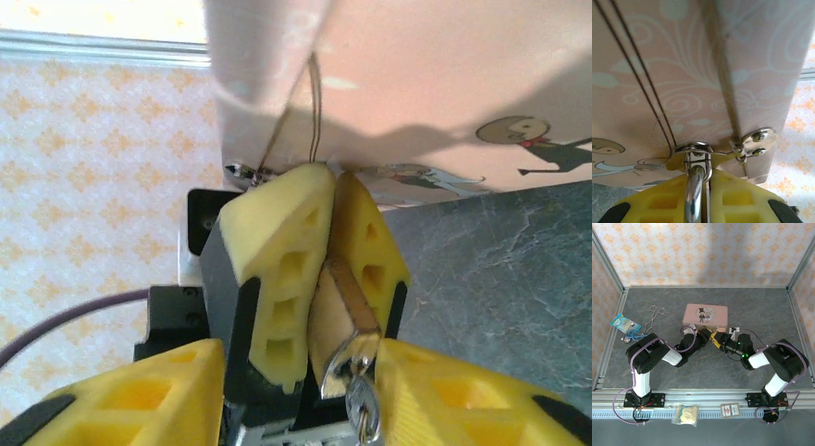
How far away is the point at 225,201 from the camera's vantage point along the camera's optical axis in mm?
196

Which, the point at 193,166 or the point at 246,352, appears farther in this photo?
the point at 193,166

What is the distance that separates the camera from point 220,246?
114mm

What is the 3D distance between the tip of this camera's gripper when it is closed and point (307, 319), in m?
0.014

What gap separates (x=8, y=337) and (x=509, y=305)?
790mm

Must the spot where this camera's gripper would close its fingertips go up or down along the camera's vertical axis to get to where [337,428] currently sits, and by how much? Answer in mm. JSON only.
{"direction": "down", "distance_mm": 36}

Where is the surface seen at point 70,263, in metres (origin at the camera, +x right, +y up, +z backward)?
(-0.428, -0.081, -0.670)

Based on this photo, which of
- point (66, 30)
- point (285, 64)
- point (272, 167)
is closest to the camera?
point (285, 64)

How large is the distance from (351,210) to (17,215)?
775 mm

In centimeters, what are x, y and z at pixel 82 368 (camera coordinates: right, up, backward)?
(-39.4, -26.8, -64.9)

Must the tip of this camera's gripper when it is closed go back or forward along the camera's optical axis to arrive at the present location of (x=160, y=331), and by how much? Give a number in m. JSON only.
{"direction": "forward", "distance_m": 0.041}

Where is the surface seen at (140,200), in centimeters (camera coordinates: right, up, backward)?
(-31.5, 3.9, -71.0)

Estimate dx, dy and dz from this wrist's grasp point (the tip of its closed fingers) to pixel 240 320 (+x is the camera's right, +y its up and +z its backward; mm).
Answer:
(-16, 8, -3)

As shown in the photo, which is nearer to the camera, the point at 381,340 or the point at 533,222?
the point at 381,340

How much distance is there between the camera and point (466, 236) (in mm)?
188

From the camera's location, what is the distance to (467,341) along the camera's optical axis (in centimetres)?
18.9

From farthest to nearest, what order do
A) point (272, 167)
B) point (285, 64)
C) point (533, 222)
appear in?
point (533, 222), point (272, 167), point (285, 64)

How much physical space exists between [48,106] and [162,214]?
0.989 ft

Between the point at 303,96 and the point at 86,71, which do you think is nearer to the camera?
the point at 303,96

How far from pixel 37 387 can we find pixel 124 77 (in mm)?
602

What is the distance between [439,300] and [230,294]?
0.155 meters

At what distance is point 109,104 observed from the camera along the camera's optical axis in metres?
0.722

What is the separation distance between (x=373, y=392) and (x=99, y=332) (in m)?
0.710

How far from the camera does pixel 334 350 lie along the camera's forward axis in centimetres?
9.1

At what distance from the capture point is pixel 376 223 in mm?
109

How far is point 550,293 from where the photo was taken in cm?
13.9

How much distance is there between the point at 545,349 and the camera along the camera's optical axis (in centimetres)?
14.1
